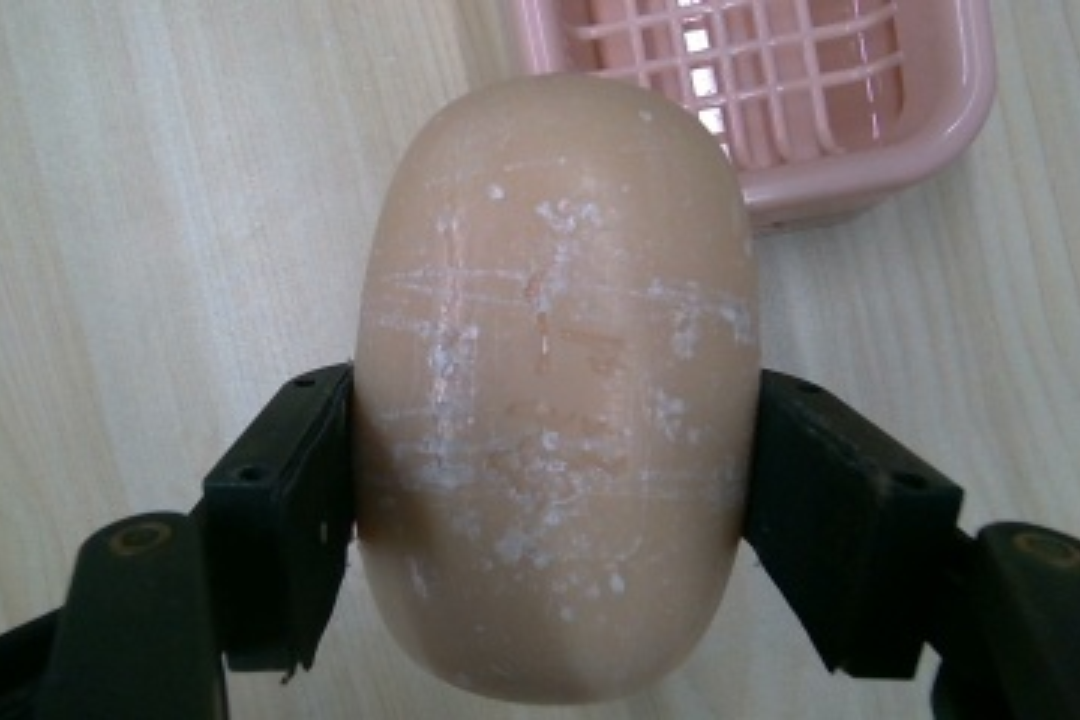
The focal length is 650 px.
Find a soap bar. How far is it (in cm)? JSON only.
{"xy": [556, 352], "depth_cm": 7.3}
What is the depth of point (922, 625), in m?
0.069
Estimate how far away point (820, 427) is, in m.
0.076
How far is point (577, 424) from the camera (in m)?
0.073
